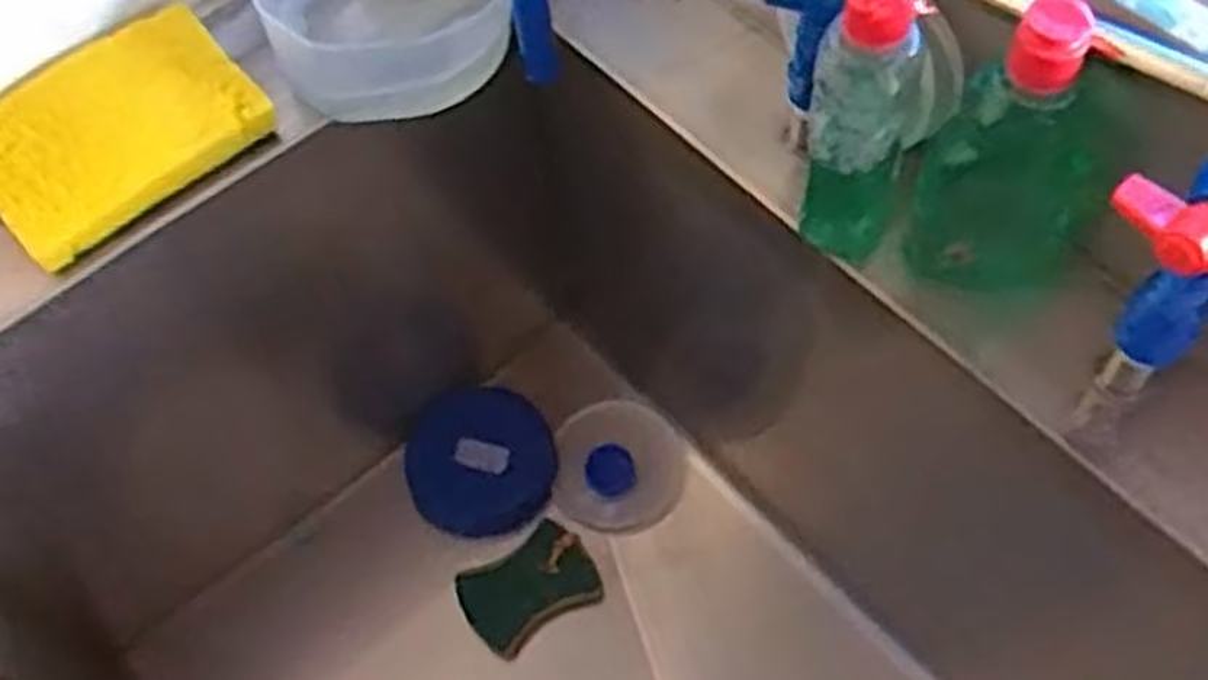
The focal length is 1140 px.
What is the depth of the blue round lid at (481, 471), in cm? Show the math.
Opposite edges: (403, 462), (557, 462)
Real size ≈ 12.7 cm
Apparent size = 557 - 403 = 154 px
Depth = focal length × real size / apparent size = 1140 × 12.7 / 154 = 94.0 cm
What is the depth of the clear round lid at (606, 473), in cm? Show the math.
Opposite edges: (558, 466), (685, 466)
Real size ≈ 10.5 cm
Apparent size = 685 - 558 = 127 px
Depth = focal length × real size / apparent size = 1140 × 10.5 / 127 = 94.3 cm
